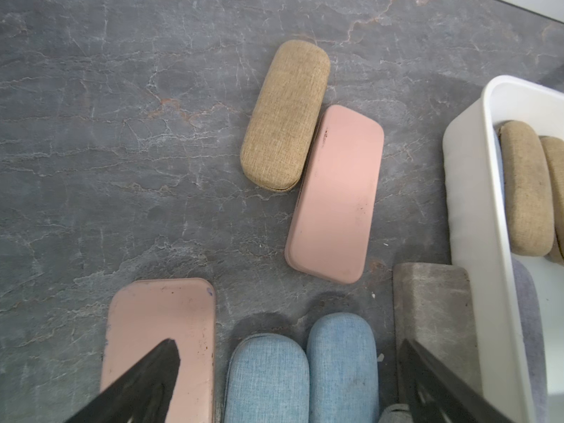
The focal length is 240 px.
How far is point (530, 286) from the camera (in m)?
0.245
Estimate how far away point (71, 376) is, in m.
0.167
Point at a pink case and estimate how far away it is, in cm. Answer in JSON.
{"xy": [328, 237], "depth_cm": 20.8}
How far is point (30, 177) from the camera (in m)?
0.187
